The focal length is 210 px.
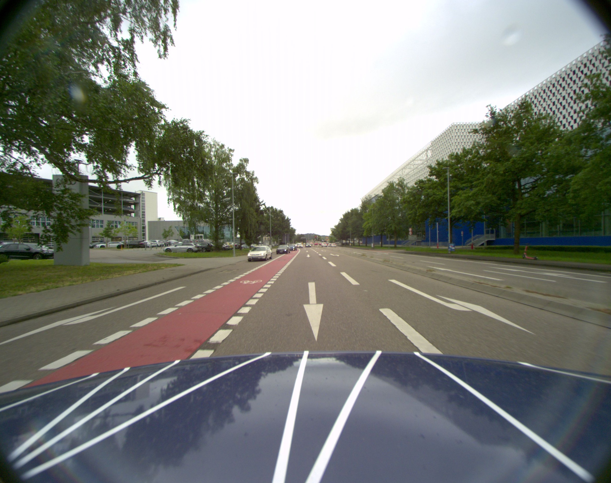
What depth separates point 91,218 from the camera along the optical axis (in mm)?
12178

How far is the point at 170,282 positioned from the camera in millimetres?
9944

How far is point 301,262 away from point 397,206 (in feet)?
121

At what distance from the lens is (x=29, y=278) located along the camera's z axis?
9.37 m

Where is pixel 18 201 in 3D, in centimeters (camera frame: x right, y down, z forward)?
(-1333, -196, 993)

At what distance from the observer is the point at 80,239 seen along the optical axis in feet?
43.4

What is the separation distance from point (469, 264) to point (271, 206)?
200 ft

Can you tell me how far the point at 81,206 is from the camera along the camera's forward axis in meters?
13.2

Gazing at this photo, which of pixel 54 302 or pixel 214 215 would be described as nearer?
pixel 54 302

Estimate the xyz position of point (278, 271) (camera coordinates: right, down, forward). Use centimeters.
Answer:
(-169, 165, 1276)

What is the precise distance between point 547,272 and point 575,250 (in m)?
18.2

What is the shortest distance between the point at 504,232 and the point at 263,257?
59.3 metres

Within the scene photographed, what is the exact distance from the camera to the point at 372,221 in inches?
2113

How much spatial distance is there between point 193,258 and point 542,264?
30.0 metres

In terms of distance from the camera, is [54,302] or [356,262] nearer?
[54,302]

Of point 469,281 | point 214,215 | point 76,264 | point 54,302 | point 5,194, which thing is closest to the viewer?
point 54,302

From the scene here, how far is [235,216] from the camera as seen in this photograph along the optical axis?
2818 cm

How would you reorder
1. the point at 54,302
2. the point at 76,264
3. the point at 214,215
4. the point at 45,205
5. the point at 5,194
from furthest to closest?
the point at 214,215, the point at 76,264, the point at 45,205, the point at 5,194, the point at 54,302

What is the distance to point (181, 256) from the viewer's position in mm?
25628

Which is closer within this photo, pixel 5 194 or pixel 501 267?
pixel 5 194

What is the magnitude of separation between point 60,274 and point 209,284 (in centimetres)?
780

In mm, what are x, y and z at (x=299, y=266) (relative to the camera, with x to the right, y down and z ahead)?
(-491, 1588, 15270)

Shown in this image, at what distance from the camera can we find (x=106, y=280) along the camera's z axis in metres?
9.89
